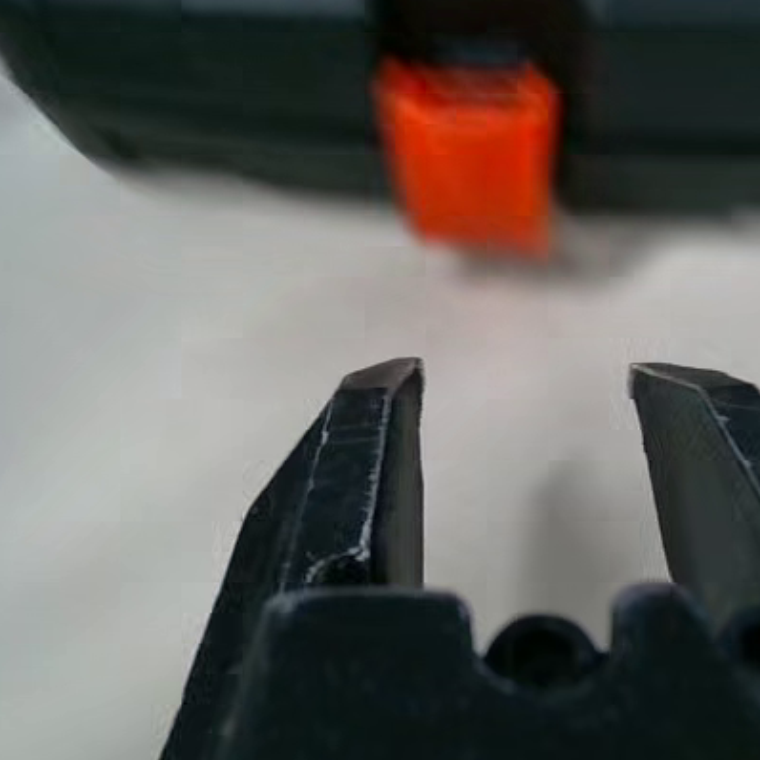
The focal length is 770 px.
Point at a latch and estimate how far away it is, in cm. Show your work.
Pixel: (466, 147)
Opposite edges: (461, 248), (469, 65)
Apparent span = √((469 - 461)² + (248 - 65)²) = 183 px
Actual span ≈ 3.5 cm
Depth = focal length × actual span / apparent span = 770 × 3.5 / 183 = 14.7 cm
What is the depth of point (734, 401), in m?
0.08
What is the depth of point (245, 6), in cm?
14.5
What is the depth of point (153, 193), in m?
0.18
